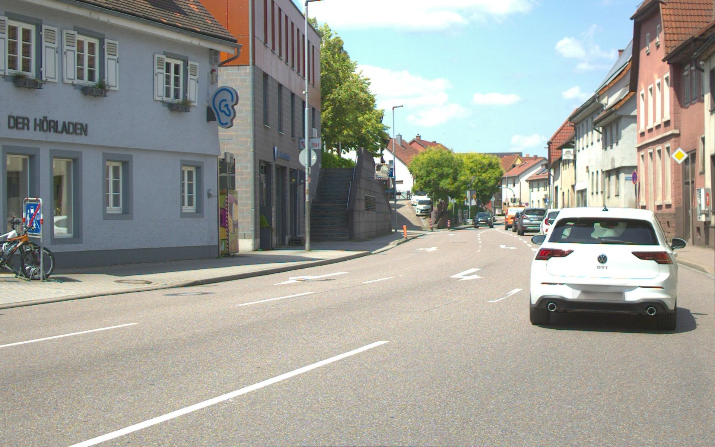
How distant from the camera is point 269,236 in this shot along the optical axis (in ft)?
137

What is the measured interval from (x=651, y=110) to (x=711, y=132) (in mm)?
13384

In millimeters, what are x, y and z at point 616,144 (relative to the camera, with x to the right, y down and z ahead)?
(13774, -3899, 67305)

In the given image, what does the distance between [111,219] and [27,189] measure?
2301mm

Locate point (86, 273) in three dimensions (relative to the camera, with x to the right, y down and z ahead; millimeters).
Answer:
(-5647, 1128, 26809)

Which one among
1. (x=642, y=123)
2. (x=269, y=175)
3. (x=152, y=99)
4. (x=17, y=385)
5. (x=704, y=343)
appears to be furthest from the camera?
(x=642, y=123)

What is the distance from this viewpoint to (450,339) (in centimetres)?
1418

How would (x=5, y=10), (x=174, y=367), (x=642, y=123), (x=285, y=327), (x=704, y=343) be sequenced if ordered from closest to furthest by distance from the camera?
(x=174, y=367) → (x=704, y=343) → (x=285, y=327) → (x=5, y=10) → (x=642, y=123)

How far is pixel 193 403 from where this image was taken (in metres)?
9.72

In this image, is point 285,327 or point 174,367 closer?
point 174,367

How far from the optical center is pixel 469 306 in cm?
1850

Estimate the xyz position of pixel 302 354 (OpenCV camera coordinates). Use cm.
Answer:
(-52, 134, 1268)

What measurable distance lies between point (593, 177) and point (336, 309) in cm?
6365

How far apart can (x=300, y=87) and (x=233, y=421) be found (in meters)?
40.6

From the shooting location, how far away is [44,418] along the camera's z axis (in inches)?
356

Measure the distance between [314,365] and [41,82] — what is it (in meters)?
16.4

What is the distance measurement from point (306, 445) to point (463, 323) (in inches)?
323

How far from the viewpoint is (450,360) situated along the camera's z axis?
12348mm

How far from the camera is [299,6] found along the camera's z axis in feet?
161

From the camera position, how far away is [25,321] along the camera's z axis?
17.3m

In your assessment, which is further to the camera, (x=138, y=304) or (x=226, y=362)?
(x=138, y=304)

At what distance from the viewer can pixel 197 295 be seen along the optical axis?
2202cm

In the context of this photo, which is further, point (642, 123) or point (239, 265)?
point (642, 123)
